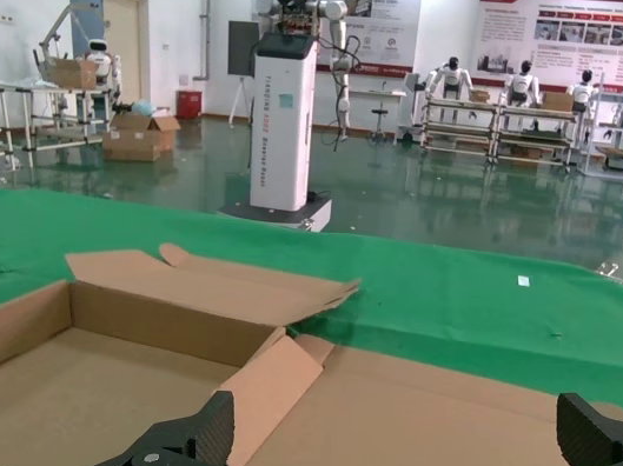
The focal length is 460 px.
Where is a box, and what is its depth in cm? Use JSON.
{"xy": [139, 138], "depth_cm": 485.0}
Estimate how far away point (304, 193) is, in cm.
274.3
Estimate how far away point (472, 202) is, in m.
4.148
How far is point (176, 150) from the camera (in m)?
5.298
